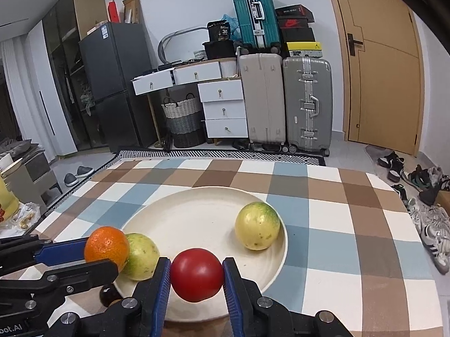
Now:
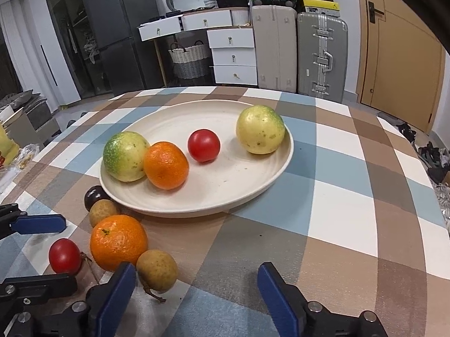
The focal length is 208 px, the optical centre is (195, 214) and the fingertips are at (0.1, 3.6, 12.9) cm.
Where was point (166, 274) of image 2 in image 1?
out of view
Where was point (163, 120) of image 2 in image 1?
[166, 208]
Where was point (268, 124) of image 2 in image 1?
[264, 225]
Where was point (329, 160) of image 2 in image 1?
[321, 241]
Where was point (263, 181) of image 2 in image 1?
[261, 283]
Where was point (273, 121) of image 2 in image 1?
[269, 222]
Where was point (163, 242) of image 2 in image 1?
out of view
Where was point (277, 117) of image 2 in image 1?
[272, 215]
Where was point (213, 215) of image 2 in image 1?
[219, 318]
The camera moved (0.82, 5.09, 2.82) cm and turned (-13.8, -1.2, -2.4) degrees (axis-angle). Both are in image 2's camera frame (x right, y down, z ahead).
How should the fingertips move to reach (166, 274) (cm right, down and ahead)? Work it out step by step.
Match in image 1: out of view, so can't triangulate
Depth by eye: about 12.8 cm
Right of the camera: about -1.9 cm
Down from the camera: about 3.9 cm
Offset = (right, down, depth) - fingertips = (-1.9, 3.9, 12.8) - (0.1, 3.6, 12.9) = (-2.0, 0.3, -0.1) cm
If I closed now, would that point be between the fingertips? maybe
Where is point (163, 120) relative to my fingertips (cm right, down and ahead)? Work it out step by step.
Match in image 1: (166, 208)
Lens distortion: too large to triangulate
Depth by eye: about 28.4 cm
Right of the camera: about -4.9 cm
Down from the camera: about -13.9 cm
Offset = (right, down, depth) - fingertips = (-4.9, -13.9, 28.4) - (0.1, 3.6, 12.9) = (-5.0, -17.5, 15.5) cm
If I closed now, would that point be between the fingertips? no
